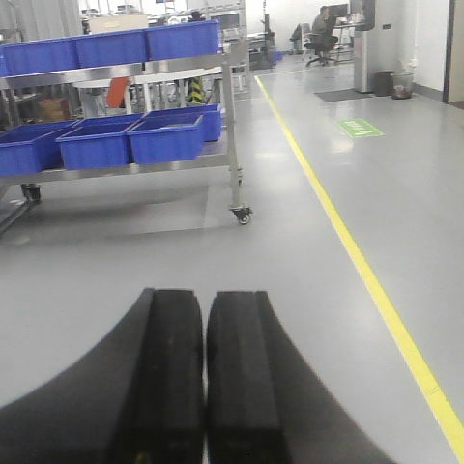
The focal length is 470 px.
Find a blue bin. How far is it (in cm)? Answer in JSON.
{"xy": [192, 39], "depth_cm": 230.9}
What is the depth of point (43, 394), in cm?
7.3
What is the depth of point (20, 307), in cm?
196.6
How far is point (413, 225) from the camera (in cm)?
226.1
